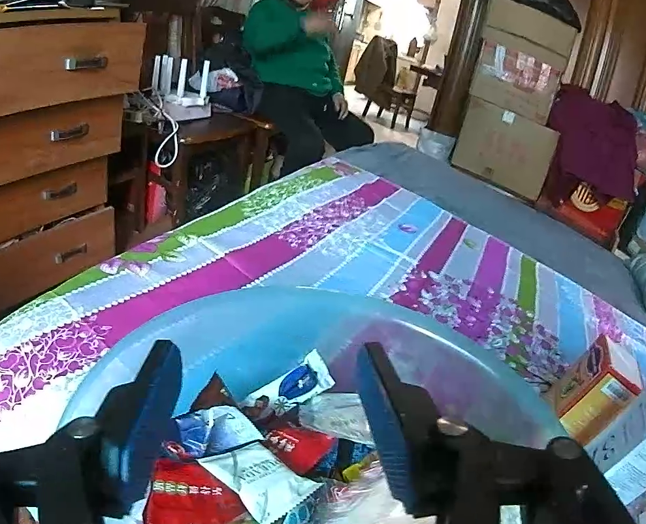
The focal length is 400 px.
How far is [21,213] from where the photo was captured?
31.97 inches

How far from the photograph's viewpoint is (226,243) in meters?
0.570

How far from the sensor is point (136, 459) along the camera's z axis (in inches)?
2.79

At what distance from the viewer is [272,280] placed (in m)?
0.532

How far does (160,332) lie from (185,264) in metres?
0.275

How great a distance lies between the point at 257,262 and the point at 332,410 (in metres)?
0.297

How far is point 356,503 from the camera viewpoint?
0.216 meters

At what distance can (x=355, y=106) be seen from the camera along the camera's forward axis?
434.9cm

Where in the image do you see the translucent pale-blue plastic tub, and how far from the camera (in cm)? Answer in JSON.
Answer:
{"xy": [413, 329], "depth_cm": 34.0}

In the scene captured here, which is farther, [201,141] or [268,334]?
[201,141]

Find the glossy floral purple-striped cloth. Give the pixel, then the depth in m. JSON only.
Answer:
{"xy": [341, 231], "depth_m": 0.697}

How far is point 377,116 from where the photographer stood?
4.414 meters

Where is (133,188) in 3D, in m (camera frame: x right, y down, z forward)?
(-0.723, -0.283, 1.396)

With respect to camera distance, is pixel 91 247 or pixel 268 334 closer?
pixel 268 334

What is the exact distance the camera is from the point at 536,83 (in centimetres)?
147.9

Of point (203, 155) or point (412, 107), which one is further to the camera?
point (412, 107)

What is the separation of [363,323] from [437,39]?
16.046ft

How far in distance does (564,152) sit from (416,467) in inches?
70.10

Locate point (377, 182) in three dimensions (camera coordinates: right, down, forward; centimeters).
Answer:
(13.5, -19.3, 96.4)
